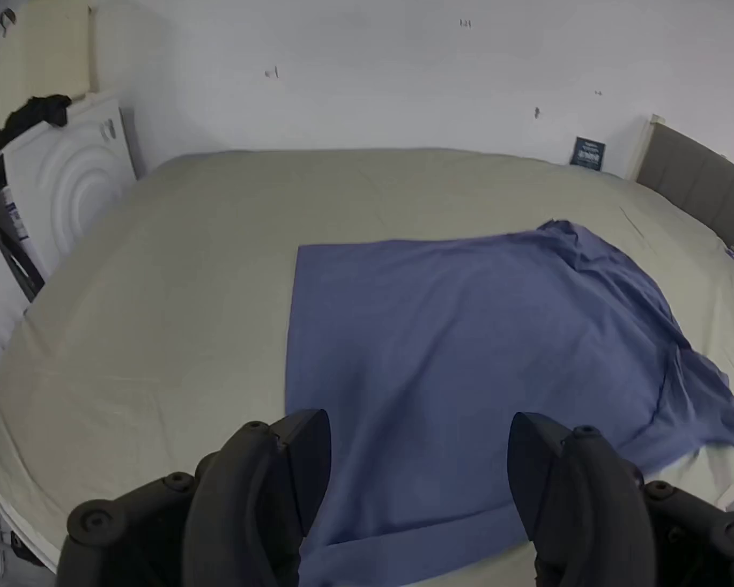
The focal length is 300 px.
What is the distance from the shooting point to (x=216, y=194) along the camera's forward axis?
676mm

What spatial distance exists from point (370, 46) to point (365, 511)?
1.141 metres

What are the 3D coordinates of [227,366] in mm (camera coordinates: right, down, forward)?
(-169, 86, 337)

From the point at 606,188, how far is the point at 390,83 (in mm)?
838

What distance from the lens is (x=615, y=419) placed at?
0.830ft

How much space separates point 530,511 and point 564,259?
1.605 ft

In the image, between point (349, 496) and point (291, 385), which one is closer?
point (349, 496)

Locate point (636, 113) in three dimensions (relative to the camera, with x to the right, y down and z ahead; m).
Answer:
(1.133, -0.805, 0.796)

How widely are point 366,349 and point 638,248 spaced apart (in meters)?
0.673

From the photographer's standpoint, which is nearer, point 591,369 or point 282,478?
point 282,478

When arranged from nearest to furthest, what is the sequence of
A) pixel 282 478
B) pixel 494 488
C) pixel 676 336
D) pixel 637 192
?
pixel 282 478 < pixel 494 488 < pixel 676 336 < pixel 637 192

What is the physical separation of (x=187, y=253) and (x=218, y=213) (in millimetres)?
142

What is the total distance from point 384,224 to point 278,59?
2.584 ft

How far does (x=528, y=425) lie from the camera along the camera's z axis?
95mm

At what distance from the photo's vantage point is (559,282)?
418mm

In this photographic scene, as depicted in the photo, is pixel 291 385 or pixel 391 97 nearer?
pixel 291 385

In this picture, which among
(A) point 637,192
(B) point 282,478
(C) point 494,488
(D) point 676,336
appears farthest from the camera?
(A) point 637,192

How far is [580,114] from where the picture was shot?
0.866m

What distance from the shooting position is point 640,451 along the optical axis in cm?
21.5

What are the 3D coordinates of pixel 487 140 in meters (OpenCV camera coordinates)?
(0.434, -0.583, 0.984)

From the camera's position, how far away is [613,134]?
0.889 m

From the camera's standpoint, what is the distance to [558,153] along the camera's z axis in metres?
0.989

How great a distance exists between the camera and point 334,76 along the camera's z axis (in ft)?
2.811
